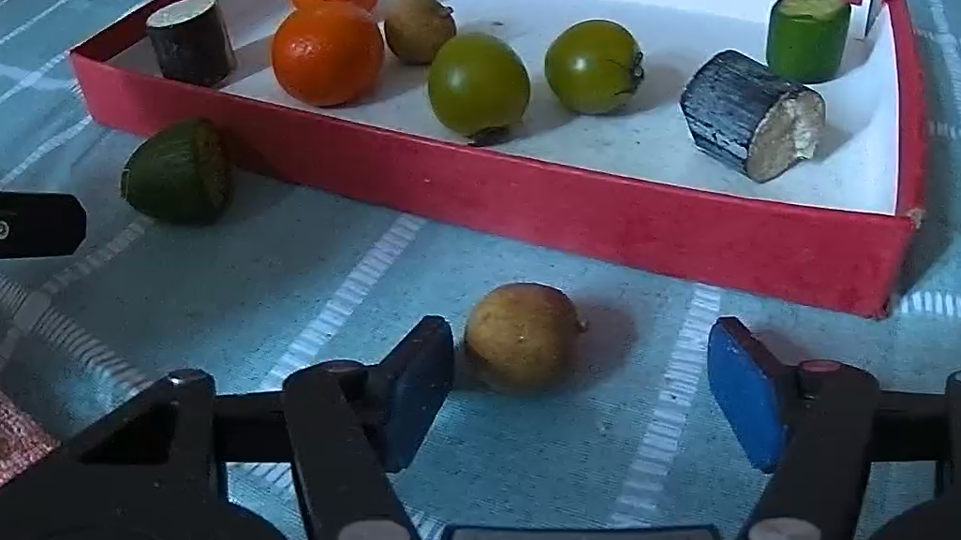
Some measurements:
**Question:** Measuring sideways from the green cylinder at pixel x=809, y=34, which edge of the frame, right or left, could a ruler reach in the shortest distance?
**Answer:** right

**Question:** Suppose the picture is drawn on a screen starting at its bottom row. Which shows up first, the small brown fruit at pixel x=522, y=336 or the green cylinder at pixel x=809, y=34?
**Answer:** the small brown fruit

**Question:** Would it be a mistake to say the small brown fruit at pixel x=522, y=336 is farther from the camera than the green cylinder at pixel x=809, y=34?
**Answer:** yes

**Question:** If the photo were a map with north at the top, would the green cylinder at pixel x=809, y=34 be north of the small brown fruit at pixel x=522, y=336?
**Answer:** yes

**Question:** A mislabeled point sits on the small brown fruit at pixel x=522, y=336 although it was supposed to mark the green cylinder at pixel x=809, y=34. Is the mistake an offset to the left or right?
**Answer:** left

